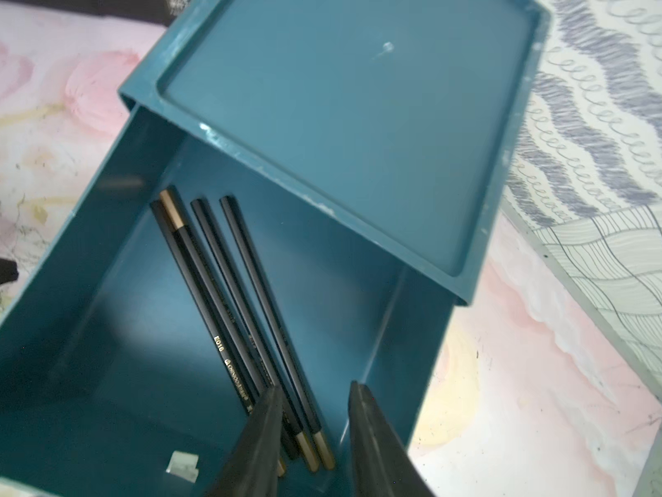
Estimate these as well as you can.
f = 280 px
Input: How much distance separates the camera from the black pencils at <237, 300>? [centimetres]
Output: 17.4 centimetres
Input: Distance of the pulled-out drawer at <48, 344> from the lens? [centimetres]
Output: 13.5 centimetres
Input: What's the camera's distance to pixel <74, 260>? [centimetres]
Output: 12.4 centimetres
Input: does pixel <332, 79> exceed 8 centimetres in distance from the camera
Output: yes
